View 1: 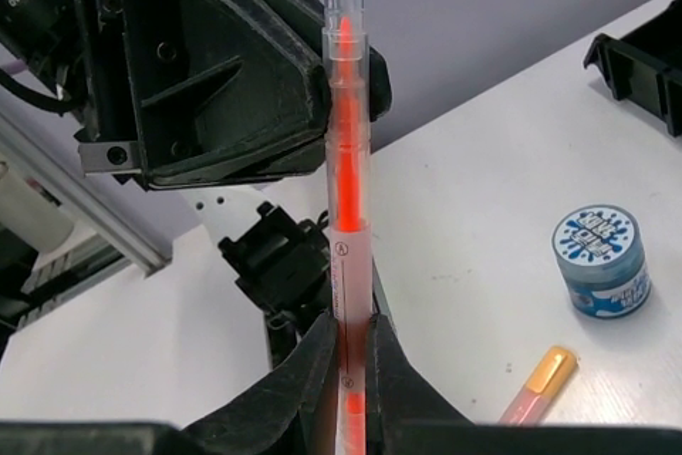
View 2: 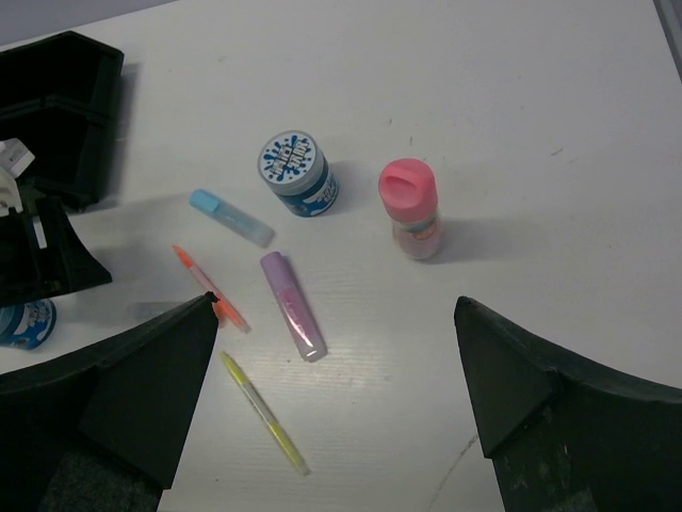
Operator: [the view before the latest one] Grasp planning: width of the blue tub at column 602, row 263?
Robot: 2.4 in
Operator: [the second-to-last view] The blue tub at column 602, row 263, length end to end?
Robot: 3.6 in
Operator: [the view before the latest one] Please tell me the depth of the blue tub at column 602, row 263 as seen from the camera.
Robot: 16.0 in
